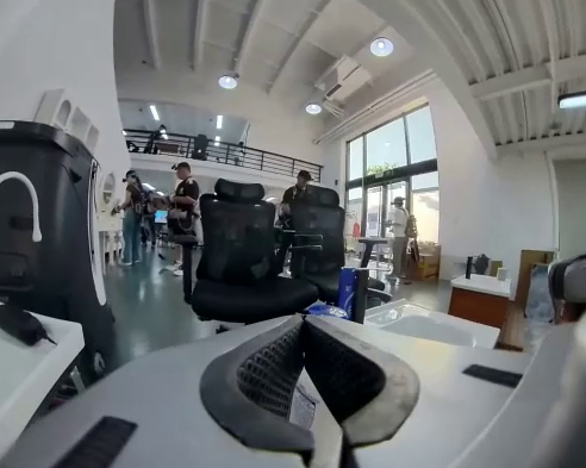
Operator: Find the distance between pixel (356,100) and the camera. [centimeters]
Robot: ~461.4 centimeters
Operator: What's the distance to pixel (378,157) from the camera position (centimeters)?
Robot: ~490.3 centimeters
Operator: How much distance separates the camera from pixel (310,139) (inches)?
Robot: ~241.7 inches
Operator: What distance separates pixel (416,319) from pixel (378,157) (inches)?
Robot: ~218.4 inches
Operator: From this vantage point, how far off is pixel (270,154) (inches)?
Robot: ~222.1 inches
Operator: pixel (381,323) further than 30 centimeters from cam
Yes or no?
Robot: Yes
